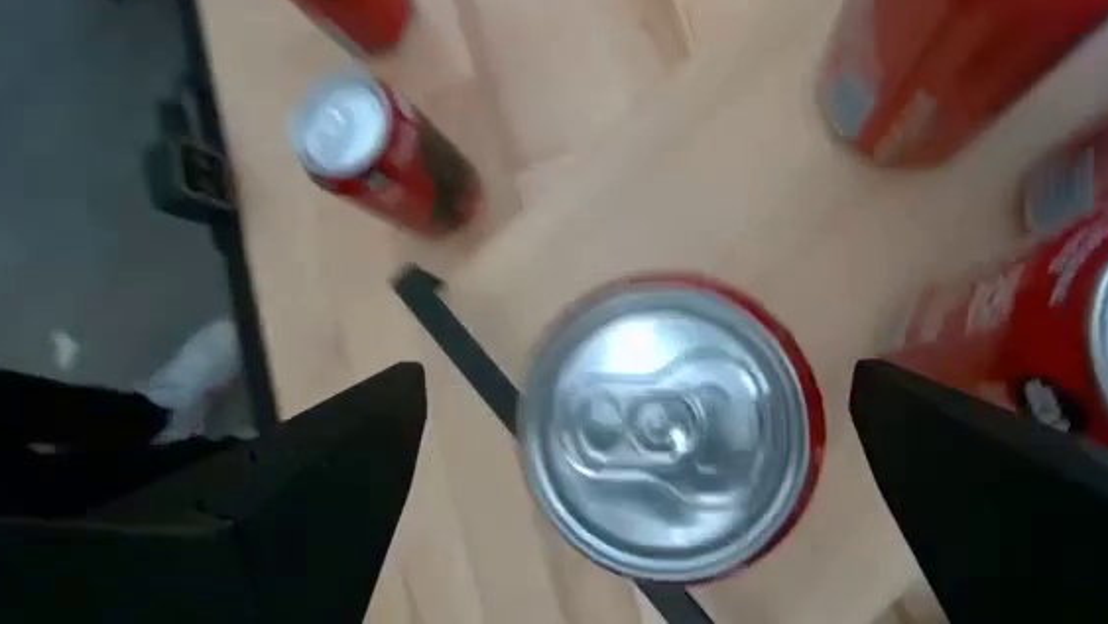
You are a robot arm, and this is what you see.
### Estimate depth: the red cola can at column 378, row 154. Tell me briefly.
Estimated at 30.9 cm.

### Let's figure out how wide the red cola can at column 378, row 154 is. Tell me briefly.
Just about 5.6 cm.

